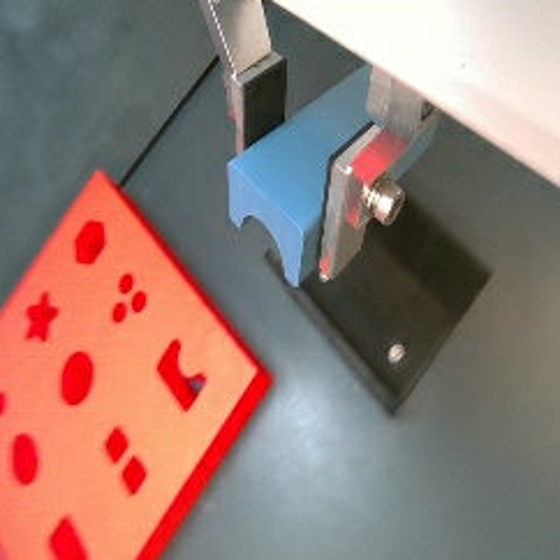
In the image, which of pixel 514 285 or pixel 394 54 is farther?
pixel 514 285

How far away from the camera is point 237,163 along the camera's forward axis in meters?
0.137

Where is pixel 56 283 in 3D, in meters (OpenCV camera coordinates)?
(-0.212, 0.002, 0.338)

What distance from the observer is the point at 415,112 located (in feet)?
0.327

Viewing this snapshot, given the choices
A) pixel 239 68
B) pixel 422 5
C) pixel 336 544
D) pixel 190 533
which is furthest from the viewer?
pixel 190 533

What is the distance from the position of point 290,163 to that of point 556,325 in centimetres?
24.9

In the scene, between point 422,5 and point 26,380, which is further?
point 26,380

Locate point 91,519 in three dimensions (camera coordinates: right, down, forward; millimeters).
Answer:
(-148, 141, 278)

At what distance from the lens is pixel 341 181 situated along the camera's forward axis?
110mm

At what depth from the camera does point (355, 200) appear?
111 millimetres

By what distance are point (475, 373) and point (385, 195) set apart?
8.67 inches

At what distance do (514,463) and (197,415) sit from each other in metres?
0.233

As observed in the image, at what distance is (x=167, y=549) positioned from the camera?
1.010 ft

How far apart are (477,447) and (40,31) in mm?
474

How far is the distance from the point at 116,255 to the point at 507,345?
13.05 inches

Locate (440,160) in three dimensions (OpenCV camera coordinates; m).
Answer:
(0.142, -0.079, 0.322)

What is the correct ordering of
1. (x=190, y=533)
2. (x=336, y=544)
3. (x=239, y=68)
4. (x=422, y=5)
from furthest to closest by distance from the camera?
(x=190, y=533), (x=336, y=544), (x=239, y=68), (x=422, y=5)

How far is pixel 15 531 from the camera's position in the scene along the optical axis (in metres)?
0.293

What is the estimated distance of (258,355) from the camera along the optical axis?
0.326 m

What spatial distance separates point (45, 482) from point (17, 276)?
0.183 metres

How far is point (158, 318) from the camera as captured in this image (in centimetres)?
30.2

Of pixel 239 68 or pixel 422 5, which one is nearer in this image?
pixel 422 5

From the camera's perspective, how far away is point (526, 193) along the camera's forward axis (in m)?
0.298
